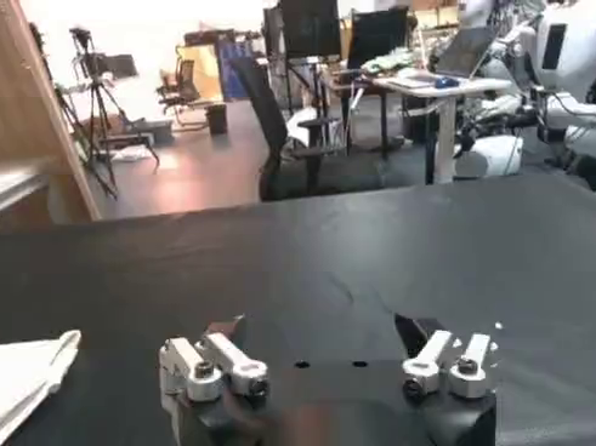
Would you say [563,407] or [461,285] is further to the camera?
[461,285]

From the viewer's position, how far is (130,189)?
3.604 m

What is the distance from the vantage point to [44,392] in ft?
1.021

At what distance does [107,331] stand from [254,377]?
323 millimetres

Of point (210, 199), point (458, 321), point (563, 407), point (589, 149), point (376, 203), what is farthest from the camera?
point (210, 199)

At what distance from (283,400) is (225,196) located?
10.311 ft

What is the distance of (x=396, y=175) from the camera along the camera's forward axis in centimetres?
285.4

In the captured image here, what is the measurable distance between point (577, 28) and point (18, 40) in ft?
6.060

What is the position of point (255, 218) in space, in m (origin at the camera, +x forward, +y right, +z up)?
(0.603, -0.064, 0.006)

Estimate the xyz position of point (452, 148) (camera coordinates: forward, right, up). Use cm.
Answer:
(168.7, 66.1, 32.0)

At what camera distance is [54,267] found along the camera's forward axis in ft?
1.759

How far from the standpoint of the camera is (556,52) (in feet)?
5.081

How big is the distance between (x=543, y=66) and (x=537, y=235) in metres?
1.499

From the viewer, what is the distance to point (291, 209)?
62.2 centimetres

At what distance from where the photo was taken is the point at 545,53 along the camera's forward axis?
5.172 feet

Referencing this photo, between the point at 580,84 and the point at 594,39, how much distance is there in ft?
0.517

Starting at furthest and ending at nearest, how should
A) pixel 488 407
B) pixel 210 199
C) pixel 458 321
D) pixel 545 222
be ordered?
pixel 210 199, pixel 545 222, pixel 458 321, pixel 488 407

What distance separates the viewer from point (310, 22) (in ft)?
7.083

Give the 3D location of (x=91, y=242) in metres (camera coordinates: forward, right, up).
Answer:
(0.594, -0.309, -0.030)

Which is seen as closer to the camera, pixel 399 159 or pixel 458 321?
pixel 458 321

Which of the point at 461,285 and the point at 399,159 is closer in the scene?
the point at 461,285

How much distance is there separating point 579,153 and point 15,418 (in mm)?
1963

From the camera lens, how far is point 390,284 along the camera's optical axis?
0.407 meters
